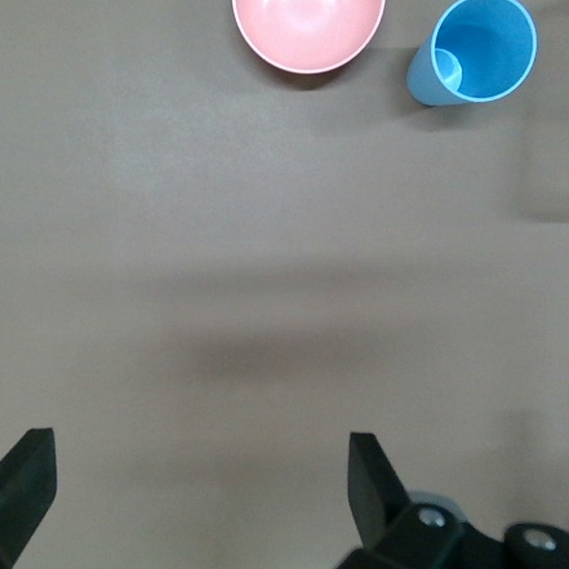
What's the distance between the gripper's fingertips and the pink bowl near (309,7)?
17.4 inches
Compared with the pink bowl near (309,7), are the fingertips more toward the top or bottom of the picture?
bottom
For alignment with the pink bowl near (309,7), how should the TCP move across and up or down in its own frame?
3.2 inches to the right, then 10.4 inches up
